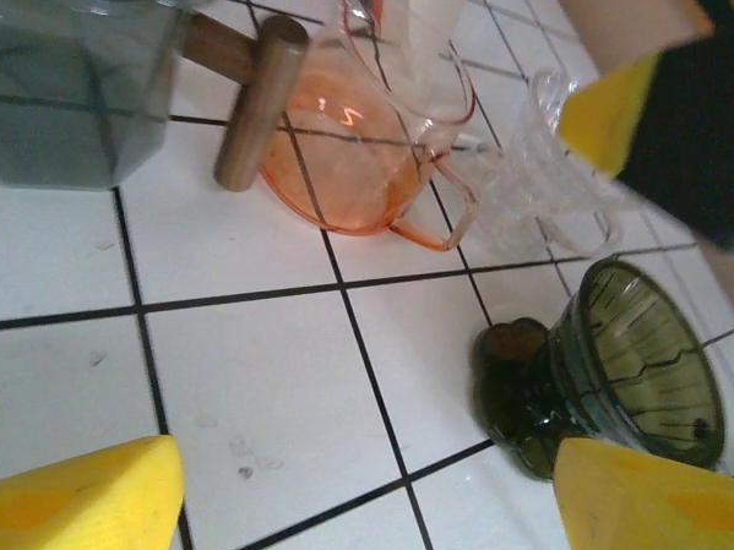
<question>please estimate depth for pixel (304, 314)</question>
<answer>Roughly 234 mm.</answer>
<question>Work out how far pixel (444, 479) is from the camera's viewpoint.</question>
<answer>Roughly 236 mm.</answer>
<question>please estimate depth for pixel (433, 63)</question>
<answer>Roughly 405 mm.</answer>
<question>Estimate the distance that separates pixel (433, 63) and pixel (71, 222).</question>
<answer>Roughly 315 mm.</answer>
